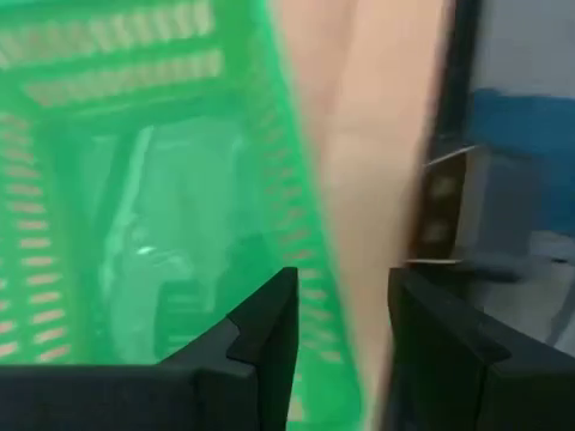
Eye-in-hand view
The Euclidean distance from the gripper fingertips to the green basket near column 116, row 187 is 4 in.
